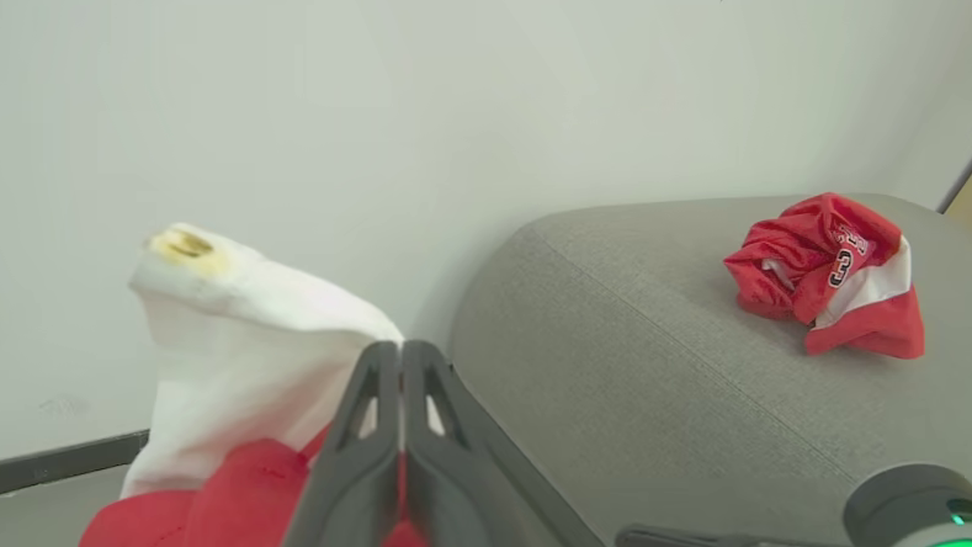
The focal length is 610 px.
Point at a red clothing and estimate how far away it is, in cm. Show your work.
Pixel: (821, 264)
Edges: (808, 199), (833, 347)
Apparent span = sqrt((833 - 808)^2 + (347 - 199)^2) = 150 px
True span ≈ 12.6 cm
Depth = focal length * true span / apparent span = 610 * 12.6 / 150 = 51.2 cm
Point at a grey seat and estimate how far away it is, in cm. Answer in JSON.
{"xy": [694, 428], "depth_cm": 50.5}
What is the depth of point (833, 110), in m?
0.97
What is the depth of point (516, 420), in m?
0.68
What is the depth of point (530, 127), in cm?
68.4
